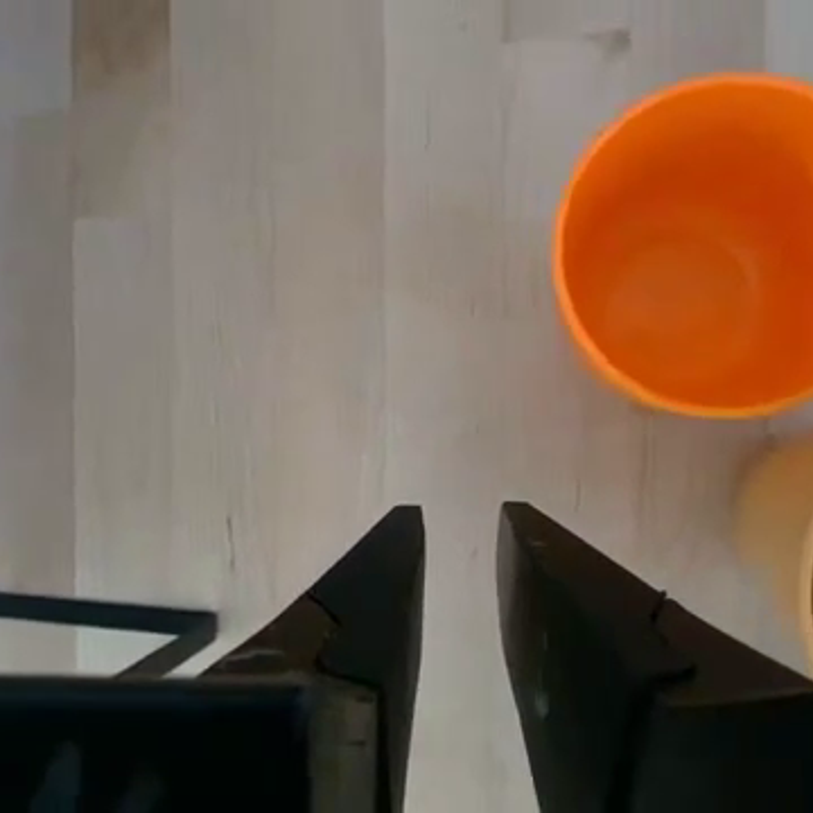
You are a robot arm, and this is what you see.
| forward gripper travel left to the orange cup | 15.3 cm |
| Cam-frame fingertip up/down to face the orange cup | up |
| the orange cup side relative to gripper (left/right) | right |
